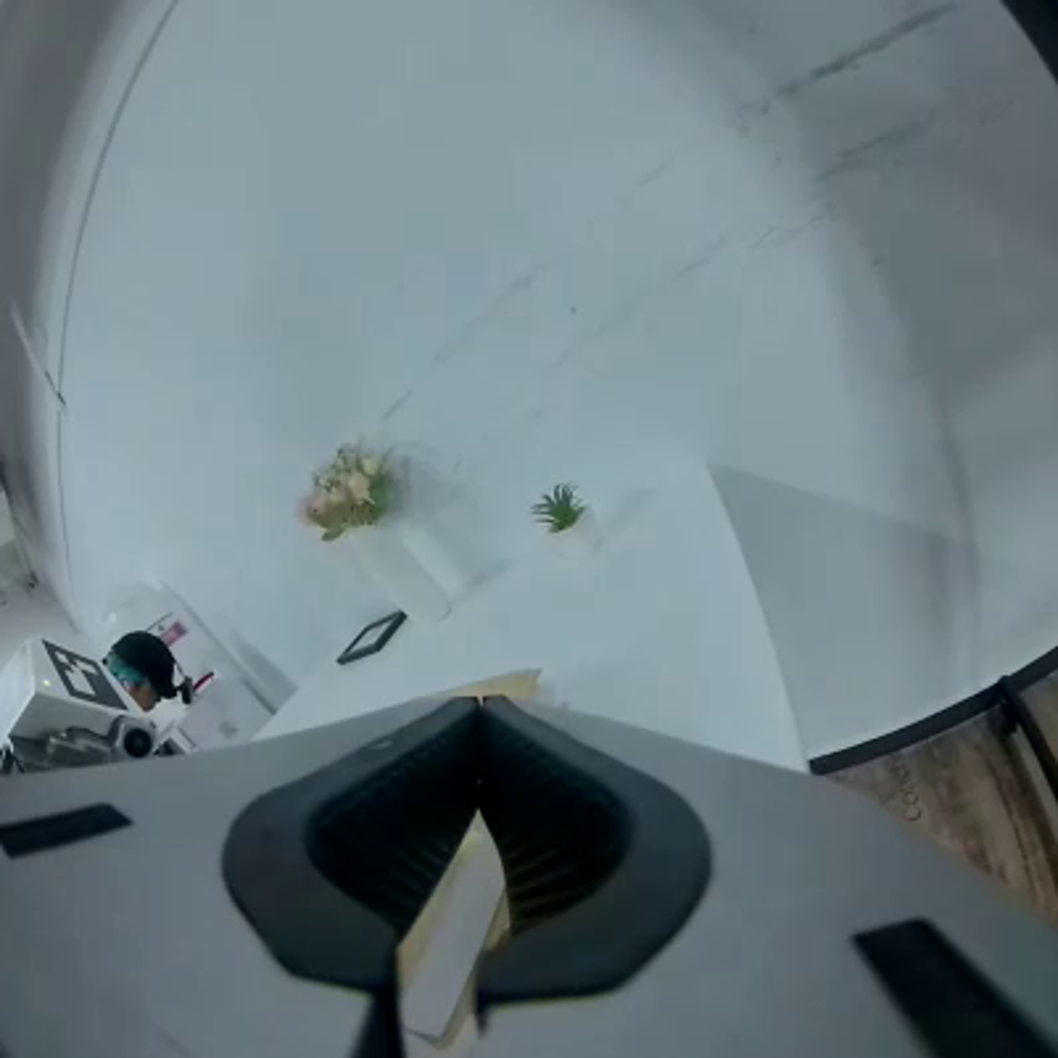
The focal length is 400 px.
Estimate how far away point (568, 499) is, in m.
0.480
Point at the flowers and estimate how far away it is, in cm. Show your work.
Pixel: (344, 486)
Opposite edges: (317, 530), (392, 455)
Apparent size = √((392 − 317)² + (530 − 455)²) = 106 px
Actual size ≈ 16.6 cm
Depth = focal length × actual size ÷ apparent size = 400 × 16.6 ÷ 106 = 62.6 cm
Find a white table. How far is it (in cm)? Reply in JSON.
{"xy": [676, 581], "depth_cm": 32.2}
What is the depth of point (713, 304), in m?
0.394
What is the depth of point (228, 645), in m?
1.252
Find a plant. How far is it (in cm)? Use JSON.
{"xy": [558, 510], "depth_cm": 48.6}
